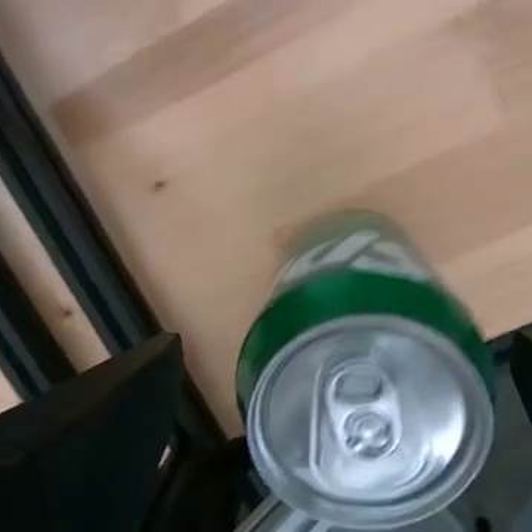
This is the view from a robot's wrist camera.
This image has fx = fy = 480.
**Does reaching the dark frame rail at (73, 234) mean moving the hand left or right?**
left

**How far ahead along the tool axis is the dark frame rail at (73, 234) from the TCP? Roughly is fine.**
11 centimeters along the approach axis.

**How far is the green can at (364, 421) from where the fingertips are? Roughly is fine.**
The green can at (364, 421) is 2 centimeters away.

